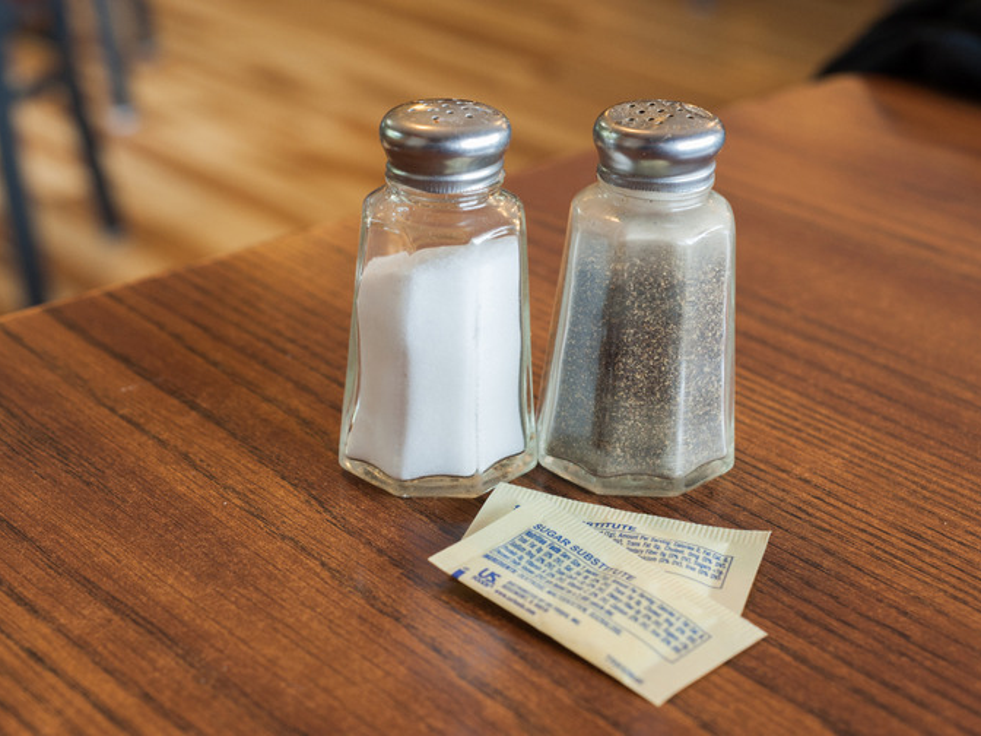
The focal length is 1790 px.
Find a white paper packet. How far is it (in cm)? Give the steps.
Pixel: (599, 599)
Edge pixels: (464, 538), (727, 657)
Size in the image = √((727 − 464)² + (657 − 538)²) = 289 px
Actual size ≈ 7.0 cm
Depth = focal length × actual size / size in the image = 1790 × 7.0 / 289 = 43.4 cm
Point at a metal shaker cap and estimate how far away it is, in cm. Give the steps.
Pixel: (445, 145)
Edge pixels: (381, 143), (507, 146)
Size in the image = √((507 − 381)² + (146 − 143)²) = 126 px
Actual size ≈ 3.1 cm
Depth = focal length × actual size / size in the image = 1790 × 3.1 / 126 = 44.0 cm
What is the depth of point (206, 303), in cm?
56.9
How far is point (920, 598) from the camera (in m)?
0.442
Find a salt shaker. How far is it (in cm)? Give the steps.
Pixel: (441, 310)
Edge pixels: (435, 494), (447, 100)
Size in the image = √((447 − 435)² + (494 − 100)²) = 394 px
Actual size ≈ 10.2 cm
Depth = focal length × actual size / size in the image = 1790 × 10.2 / 394 = 46.3 cm
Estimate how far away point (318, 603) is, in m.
0.435
